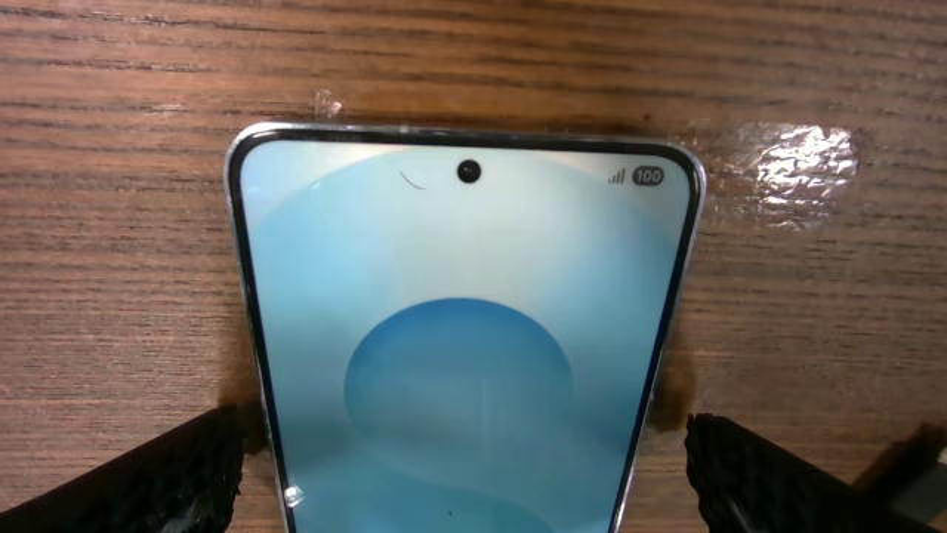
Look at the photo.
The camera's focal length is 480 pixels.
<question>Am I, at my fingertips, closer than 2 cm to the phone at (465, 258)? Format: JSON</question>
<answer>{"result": false}</answer>
